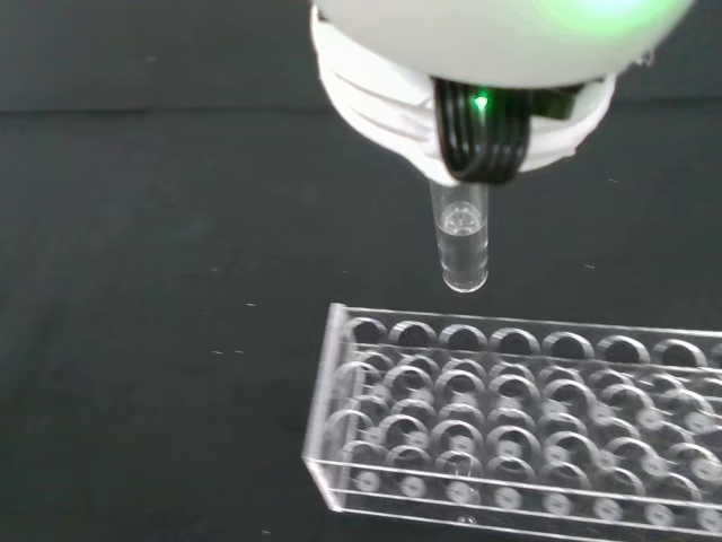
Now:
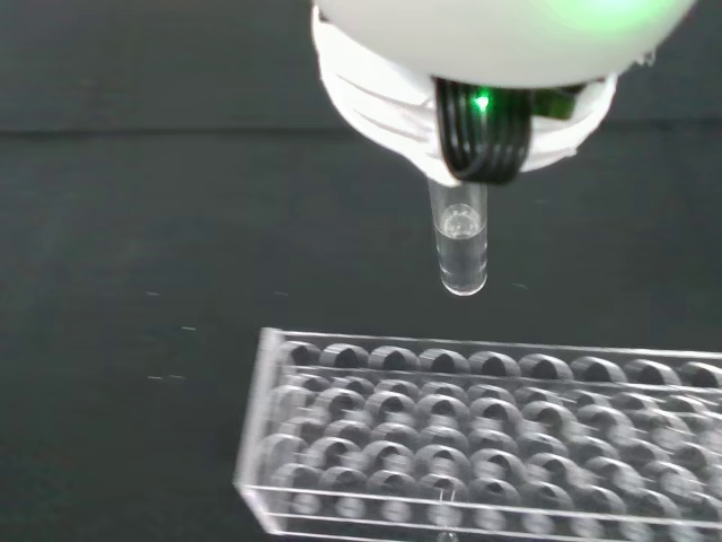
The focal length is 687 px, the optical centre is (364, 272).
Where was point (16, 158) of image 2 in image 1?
[81, 137]
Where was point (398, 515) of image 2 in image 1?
[460, 495]
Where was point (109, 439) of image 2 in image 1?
[175, 412]
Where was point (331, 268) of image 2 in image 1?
[391, 247]
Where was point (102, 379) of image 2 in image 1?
[167, 353]
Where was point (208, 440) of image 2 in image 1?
[270, 415]
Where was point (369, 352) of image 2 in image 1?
[430, 332]
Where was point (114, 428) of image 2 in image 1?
[179, 401]
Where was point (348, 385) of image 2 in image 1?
[409, 364]
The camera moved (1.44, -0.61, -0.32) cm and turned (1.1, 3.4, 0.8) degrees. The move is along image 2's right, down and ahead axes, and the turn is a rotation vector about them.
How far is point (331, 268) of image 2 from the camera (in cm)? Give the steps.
In image 1: (391, 247)
Lens distortion: small
Without the rotation = (391, 247) rotated by (-1.1, -3.4, -0.8) degrees = (350, 260)
Disparity in x = 350 - 331 = 19 px
Pixels from centre = 350 - 364 = -14 px
Depth = (focal length * move right - pixels from centre * move ahead) / disparity = (687 * 1.44 - (-14) * (-0.32)) / 19 = (989.28 - 4.48) / 19 = 984.8 / 19 = 51.8 cm
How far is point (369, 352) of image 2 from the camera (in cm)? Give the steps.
In image 1: (430, 332)
Lens distortion: small
Without the rotation = (430, 332) rotated by (-1.1, -3.4, -0.8) degrees = (390, 344)
Disparity in x = 390 - 369 = 21 px
Pixels from centre = 390 - 364 = 26 px
Depth = (focal length * move right - pixels from centre * move ahead) / disparity = (687 * 1.44 - 26 * (-0.32)) / 21 = (989.28 - (-8.32)) / 21 = 997.6 / 21 = 47.5 cm
